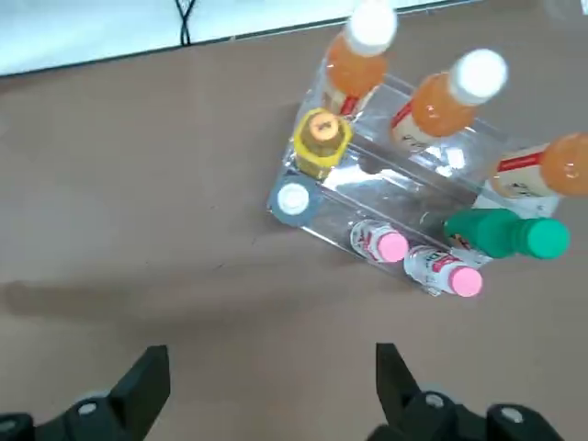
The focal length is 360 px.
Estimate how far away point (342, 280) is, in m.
0.67
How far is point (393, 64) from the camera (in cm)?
65.0
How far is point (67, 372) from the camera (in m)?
0.68
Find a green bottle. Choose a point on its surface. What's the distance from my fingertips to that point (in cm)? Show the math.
Where the fingertips would meet: at (275, 346), depth ≈ 15.6 cm
Green bottle: at (494, 231), depth ≈ 43.4 cm
Forward = object depth - fingertip depth = 43.4 - 15.6 = 27.8 cm
Right of the fingertips ≈ 25.3 cm
Down from the fingertips ≈ -4.2 cm
Distance = √(forward² + right² + down²) = √(27.8² + 25.3² + (-4.2)²) = 37.8 cm
